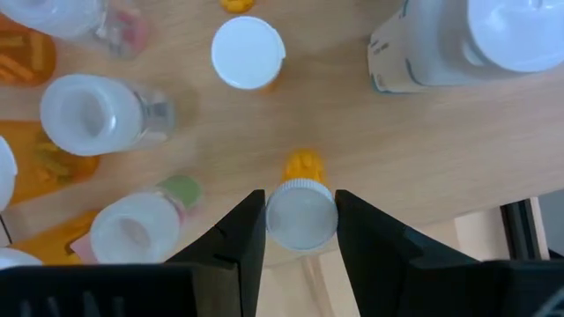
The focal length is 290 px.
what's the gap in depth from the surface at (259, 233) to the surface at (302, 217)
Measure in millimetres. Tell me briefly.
Just about 22 mm.
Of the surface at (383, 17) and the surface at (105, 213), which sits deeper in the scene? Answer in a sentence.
It would be the surface at (383, 17).
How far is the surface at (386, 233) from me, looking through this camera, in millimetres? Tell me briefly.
71 mm.
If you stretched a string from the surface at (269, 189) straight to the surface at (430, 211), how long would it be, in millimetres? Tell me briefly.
Roughly 102 mm in a straight line.
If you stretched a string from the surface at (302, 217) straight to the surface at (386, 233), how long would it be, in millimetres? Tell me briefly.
About 39 mm apart.
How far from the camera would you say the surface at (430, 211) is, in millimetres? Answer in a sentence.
It's 180 mm away.
